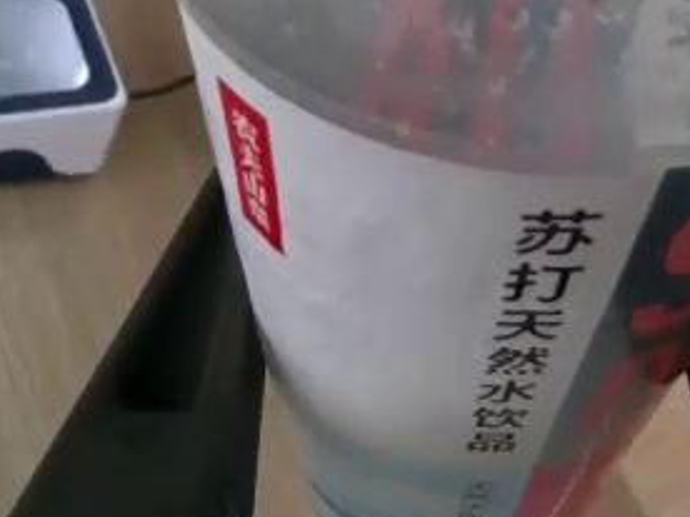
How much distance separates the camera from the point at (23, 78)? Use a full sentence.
The camera sees the point at (23, 78) at a depth of 39.3 centimetres.

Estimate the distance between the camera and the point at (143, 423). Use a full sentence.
Judging by eye, the point at (143, 423) is 8.9 centimetres from the camera.

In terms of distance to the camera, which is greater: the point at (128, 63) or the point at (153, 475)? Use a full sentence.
Comparing the point at (153, 475) and the point at (128, 63), the more distant object is the point at (128, 63).

